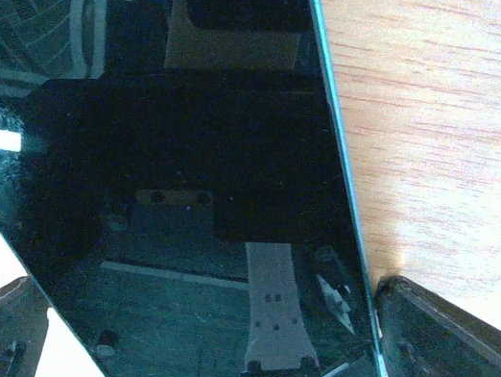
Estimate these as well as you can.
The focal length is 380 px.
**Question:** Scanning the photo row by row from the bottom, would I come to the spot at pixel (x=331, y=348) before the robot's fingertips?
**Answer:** yes

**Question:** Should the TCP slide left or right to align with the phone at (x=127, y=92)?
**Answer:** left

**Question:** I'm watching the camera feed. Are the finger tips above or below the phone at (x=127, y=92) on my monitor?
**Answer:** below

